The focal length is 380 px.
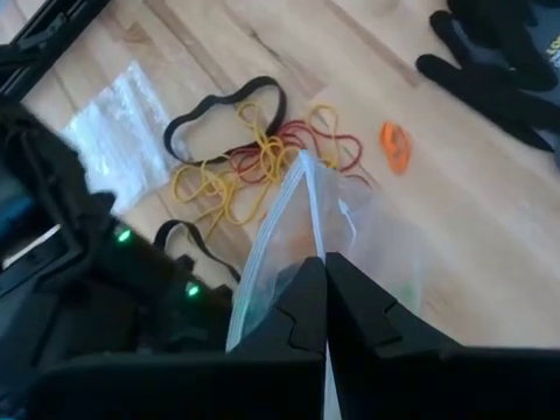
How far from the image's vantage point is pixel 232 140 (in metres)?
0.402

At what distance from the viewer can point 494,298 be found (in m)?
0.285

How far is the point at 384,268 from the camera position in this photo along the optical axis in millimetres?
316

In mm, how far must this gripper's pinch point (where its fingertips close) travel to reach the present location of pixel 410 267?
226

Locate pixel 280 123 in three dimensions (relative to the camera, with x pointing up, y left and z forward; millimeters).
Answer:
(88, -1, 383)

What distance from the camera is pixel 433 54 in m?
0.330

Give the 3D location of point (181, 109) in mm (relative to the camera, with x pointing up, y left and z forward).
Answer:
(116, 113, 436)

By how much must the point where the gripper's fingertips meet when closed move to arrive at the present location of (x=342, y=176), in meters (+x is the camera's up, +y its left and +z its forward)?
(0.049, -0.045, 0.239)

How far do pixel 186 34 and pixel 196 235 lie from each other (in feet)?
0.807

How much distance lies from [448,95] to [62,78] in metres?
0.498

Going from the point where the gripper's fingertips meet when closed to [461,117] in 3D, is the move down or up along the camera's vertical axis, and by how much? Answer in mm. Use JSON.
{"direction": "up", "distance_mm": 97}

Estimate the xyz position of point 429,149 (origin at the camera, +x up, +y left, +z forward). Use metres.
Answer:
(0.052, -0.130, 0.324)

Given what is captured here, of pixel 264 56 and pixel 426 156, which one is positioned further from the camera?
pixel 264 56

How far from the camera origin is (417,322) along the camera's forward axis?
0.216ft

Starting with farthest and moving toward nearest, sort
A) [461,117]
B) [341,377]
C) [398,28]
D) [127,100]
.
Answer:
[127,100] > [398,28] > [461,117] > [341,377]

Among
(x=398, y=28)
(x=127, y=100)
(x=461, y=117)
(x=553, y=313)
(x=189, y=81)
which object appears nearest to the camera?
(x=553, y=313)

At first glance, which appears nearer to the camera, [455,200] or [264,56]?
[455,200]

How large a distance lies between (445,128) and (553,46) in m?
0.098

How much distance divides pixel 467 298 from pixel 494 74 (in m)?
0.181

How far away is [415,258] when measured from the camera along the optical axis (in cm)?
31.2

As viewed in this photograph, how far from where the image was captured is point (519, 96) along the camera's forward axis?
29.3 cm

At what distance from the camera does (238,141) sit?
39.9 centimetres

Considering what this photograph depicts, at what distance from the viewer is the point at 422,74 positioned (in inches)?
13.31

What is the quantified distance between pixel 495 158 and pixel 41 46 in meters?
0.574

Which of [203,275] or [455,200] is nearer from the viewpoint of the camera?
[455,200]

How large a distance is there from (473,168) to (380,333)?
0.289 meters

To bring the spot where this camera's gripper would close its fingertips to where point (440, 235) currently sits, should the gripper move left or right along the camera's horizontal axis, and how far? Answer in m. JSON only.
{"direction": "right", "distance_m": 0.119}
